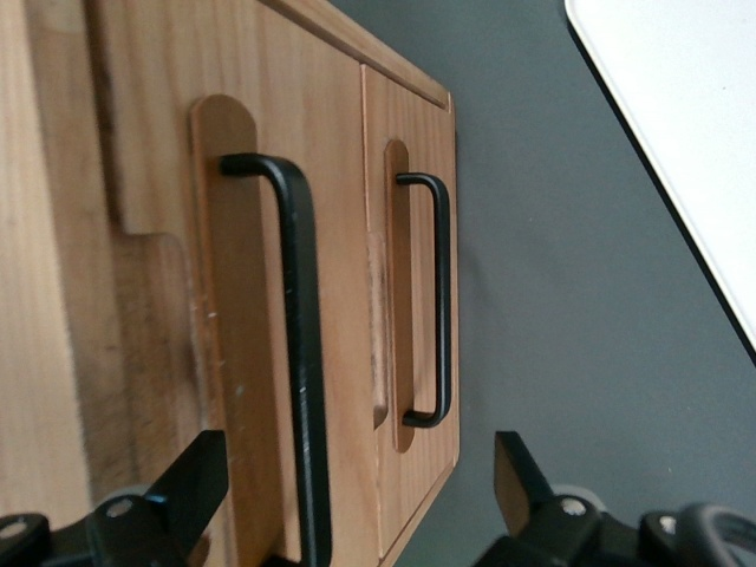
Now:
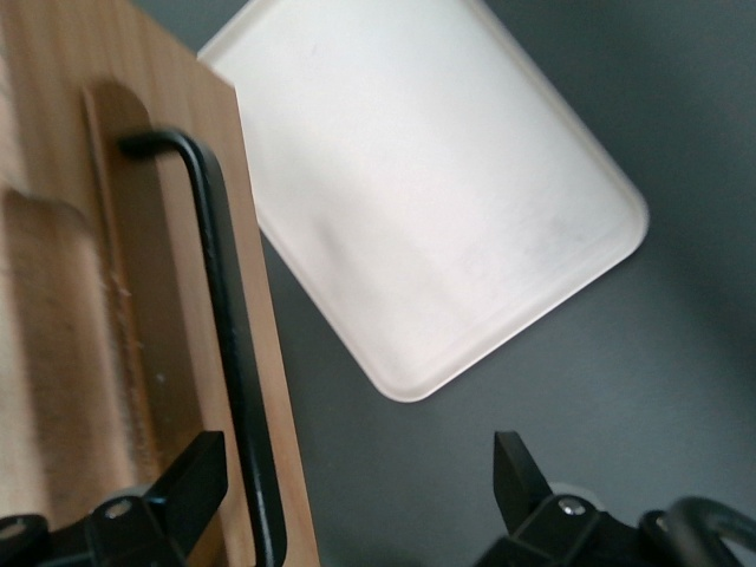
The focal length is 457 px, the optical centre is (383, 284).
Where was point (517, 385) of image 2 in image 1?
out of view
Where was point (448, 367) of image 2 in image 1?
out of view
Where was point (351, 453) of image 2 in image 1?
[712, 466]
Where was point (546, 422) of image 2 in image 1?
out of view
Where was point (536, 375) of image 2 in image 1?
out of view
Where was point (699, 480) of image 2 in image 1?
out of view
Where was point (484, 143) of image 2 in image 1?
out of view
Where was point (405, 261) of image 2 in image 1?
out of view
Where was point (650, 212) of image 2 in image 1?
out of view
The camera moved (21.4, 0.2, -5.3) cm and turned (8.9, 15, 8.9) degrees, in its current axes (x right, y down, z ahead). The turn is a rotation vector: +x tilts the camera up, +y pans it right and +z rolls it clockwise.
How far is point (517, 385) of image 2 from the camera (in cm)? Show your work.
Same point in image 1: out of view, so can't triangulate
Depth by eye ~ 40.4 cm
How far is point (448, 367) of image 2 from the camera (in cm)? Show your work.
Same point in image 1: out of view, so can't triangulate
Depth by eye ~ 41.5 cm
